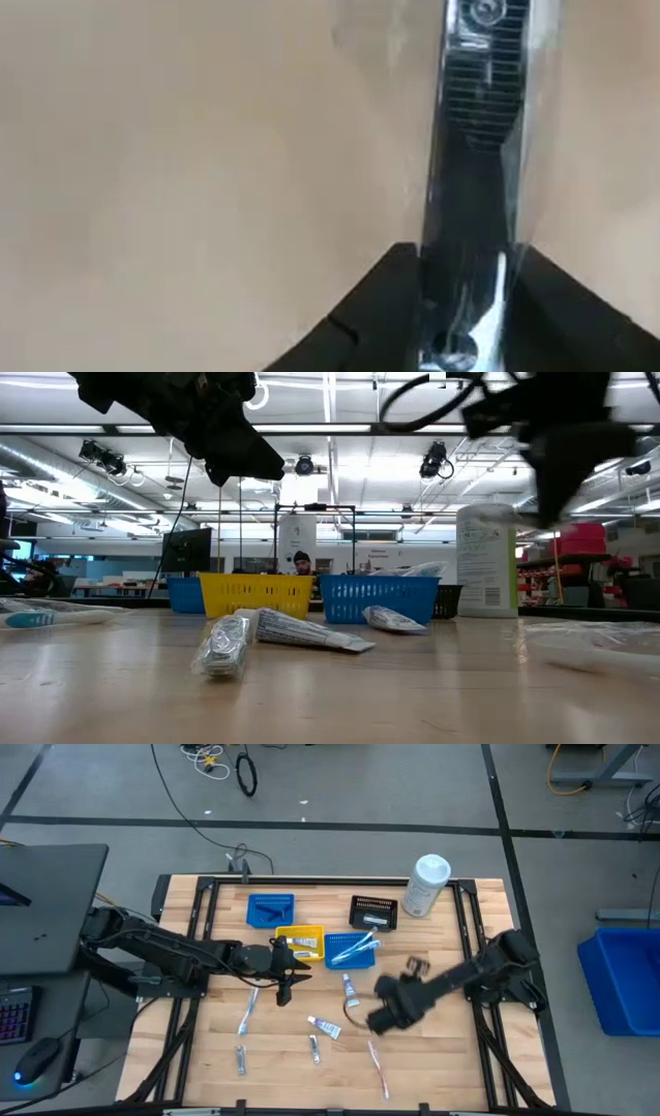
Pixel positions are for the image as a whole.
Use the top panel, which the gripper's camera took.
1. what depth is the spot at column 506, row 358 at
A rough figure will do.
~9 centimeters.
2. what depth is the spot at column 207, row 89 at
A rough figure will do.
~19 centimeters.
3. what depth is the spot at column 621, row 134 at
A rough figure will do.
~26 centimeters.
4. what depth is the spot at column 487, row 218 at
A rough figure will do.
~9 centimeters.
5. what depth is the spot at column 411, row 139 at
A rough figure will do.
~22 centimeters.
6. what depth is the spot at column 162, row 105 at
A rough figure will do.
~18 centimeters.
